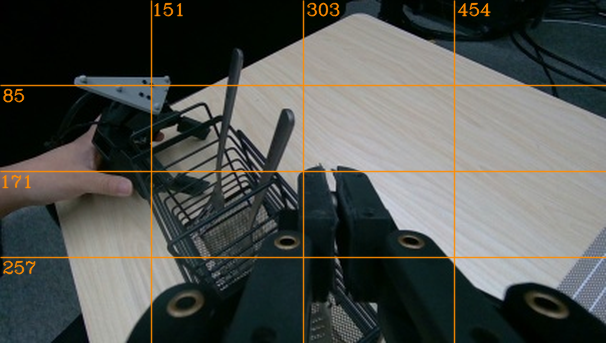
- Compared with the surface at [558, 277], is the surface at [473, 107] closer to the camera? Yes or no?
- no
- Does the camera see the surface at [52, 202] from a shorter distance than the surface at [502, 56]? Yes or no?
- yes
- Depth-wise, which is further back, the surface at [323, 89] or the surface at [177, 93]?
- the surface at [177, 93]
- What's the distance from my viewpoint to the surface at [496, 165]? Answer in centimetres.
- 35.5 cm
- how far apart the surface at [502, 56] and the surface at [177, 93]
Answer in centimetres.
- 145.8 cm
